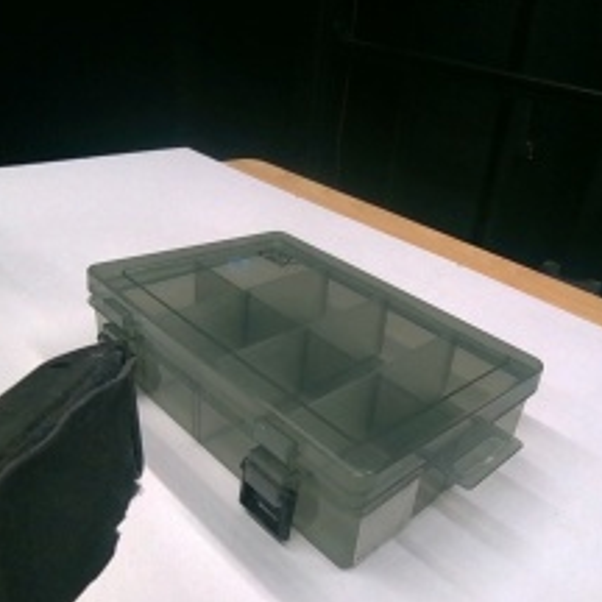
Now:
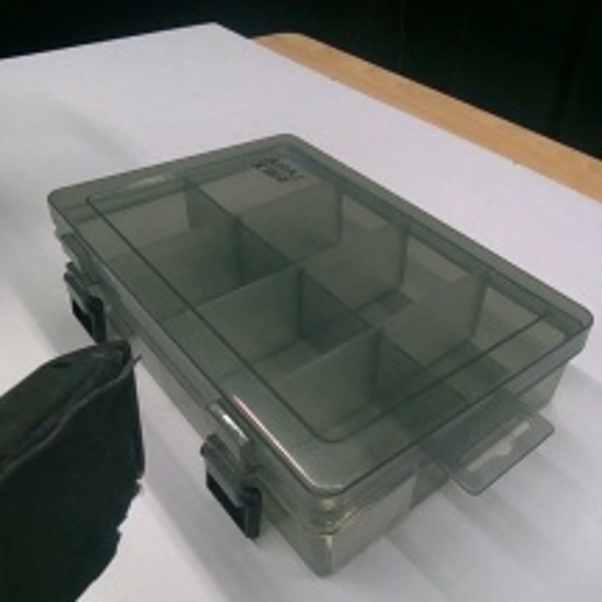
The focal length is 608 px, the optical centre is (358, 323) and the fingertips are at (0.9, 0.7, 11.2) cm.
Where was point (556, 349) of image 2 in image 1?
[512, 389]
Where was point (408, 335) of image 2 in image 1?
[400, 377]
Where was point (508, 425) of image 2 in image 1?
[488, 441]
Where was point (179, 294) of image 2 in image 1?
[218, 342]
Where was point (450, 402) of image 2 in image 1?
[440, 421]
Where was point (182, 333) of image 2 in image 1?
[228, 368]
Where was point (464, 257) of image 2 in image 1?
[434, 324]
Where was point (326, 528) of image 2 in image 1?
[359, 510]
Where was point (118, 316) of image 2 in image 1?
[151, 368]
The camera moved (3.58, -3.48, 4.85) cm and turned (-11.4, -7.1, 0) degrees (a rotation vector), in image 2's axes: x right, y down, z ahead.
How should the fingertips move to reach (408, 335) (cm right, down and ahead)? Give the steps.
Match in image 1: (400, 377)
Lens distortion: small
Corrected for the turn = (400, 377) rotated by (11.4, 7.1, 0) degrees = (477, 255)
Parallax in y = 255 − 335 = -80 px
Pixels from centre = 255 − 323 = -68 px
Depth = (focal length × move down − pixels from centre × move ahead) ÷ parallax = (608 × (-3.48) − (-68) × 4.85) ÷ (-80) = (-2115.84 − (-329.8)) ÷ (-80) = -1786.04 ÷ (-80) = 22.3 cm
Right of the camera = (x − centre x) × depth ÷ focal length = (408 − 358) × 22.3 ÷ 608 = 1.8 cm
Down from the camera = (y − centre y) × depth ÷ focal length = (335 − 323) × 22.3 ÷ 608 = 0.4 cm
Offset = (right, down, depth) − fingertips = (1.8, 0.4, 22.3) − (0.9, 0.7, 11.2) = (0.9, -0.3, 11.1) cm
Would closing now pinch that exact spot? no
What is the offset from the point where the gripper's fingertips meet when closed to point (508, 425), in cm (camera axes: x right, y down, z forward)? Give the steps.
Match in image 1: (488, 441)
Lens distortion: small
Corrected for the turn = (488, 441) rotated by (11.4, 7.1, 0) degrees = (566, 320)
Parallax in y = 320 − 425 = -105 px
Pixels from centre = 320 − 323 = -3 px
Depth = (focal length × move down − pixels from centre × move ahead) ÷ parallax = (608 × (-3.48) − (-3) × 4.85) ÷ (-105) = (-2115.84 − (-14.55)) ÷ (-105) = -2101.29 ÷ (-105) = 20.0 cm
Right of the camera = (x − centre x) × depth ÷ focal length = (508 − 358) × 20.0 ÷ 608 = 4.9 cm
Down from the camera = (y − centre y) × depth ÷ focal length = (425 − 323) × 20.0 ÷ 608 = 3.4 cm
Offset = (right, down, depth) − fingertips = (4.9, 3.4, 20.0) − (0.9, 0.7, 11.2) = (4.0, 2.7, 8.8) cm
Would closing now pinch that exact spot? no
